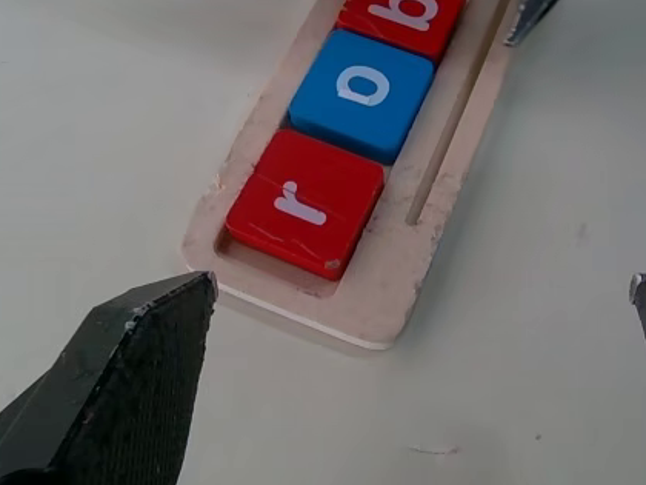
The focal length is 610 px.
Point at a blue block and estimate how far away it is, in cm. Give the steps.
Pixel: (359, 99)
Edges: (308, 73), (414, 115)
Span in the image = sqrt((414 - 308)^2 + (115 - 73)^2) = 114 px
True span ≈ 3.1 cm
Depth = focal length * true span / span in the image = 610 * 3.1 / 114 = 16.6 cm
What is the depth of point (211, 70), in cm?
17.5
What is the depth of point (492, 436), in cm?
13.8
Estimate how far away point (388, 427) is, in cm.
13.8
